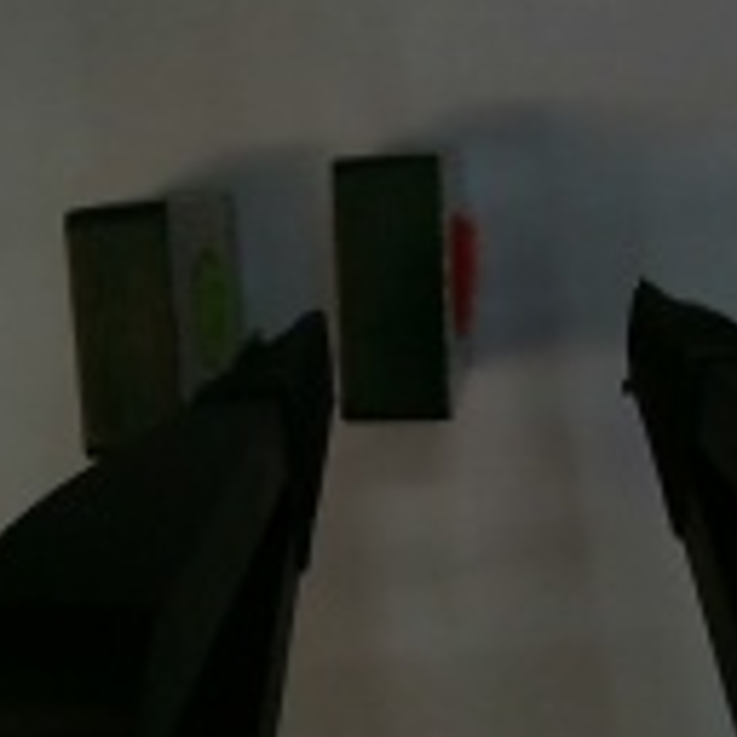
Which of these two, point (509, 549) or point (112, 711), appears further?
point (509, 549)

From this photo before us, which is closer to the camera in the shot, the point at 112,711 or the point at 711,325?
the point at 112,711

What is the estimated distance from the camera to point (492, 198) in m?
0.191

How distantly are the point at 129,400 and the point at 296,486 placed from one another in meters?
0.060

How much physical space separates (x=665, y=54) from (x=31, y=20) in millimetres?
141

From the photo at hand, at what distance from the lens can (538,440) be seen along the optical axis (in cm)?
19.7

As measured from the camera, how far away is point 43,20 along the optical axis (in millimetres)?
205

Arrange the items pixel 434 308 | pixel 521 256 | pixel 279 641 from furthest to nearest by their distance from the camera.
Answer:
pixel 521 256
pixel 434 308
pixel 279 641

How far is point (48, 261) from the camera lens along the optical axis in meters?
0.213

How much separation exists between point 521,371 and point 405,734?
6.9 cm

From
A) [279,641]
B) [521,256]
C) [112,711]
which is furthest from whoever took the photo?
[521,256]

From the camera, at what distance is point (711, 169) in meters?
0.181

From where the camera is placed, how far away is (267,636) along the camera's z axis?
0.386 feet

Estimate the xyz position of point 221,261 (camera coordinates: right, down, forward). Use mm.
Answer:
(-31, -17, 195)

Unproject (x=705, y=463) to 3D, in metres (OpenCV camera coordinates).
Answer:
(0.046, 0.010, 0.120)

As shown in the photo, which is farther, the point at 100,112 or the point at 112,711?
the point at 100,112

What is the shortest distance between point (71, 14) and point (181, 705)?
0.153 metres

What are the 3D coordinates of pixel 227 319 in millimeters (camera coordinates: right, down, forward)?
(-30, -8, 197)

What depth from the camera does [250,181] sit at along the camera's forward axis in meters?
0.201

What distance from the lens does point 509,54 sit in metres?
0.185

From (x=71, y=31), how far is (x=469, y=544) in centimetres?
12.4

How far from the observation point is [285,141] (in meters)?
0.198
